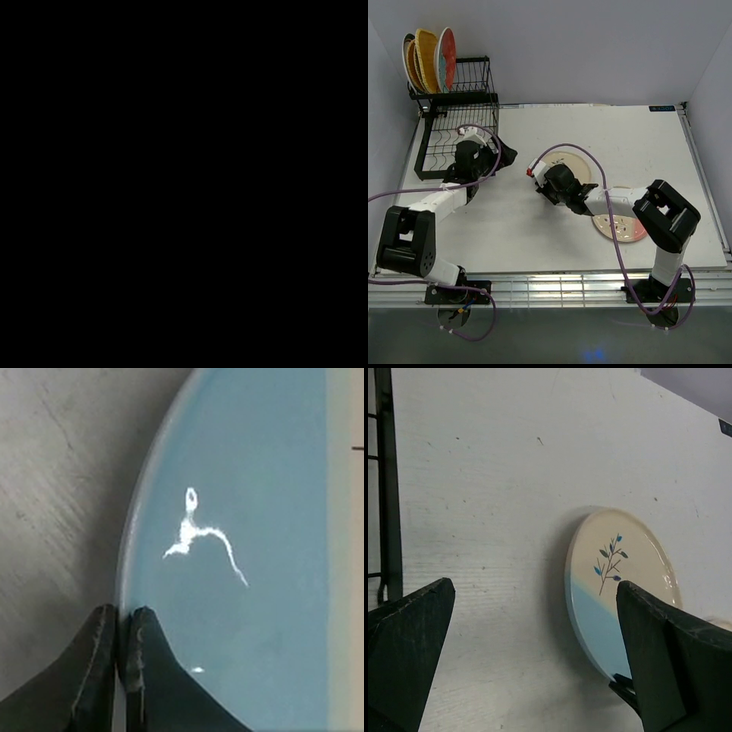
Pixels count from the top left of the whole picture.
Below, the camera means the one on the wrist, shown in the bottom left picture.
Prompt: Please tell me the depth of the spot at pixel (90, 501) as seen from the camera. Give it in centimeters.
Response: 18.2 cm

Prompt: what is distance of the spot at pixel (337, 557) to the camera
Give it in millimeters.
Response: 189 mm

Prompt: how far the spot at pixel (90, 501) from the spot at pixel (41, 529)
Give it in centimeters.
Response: 1.7 cm

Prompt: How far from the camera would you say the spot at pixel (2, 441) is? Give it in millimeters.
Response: 175 mm

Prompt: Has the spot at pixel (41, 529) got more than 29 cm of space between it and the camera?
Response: no

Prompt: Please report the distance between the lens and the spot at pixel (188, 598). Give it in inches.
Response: 6.6 in

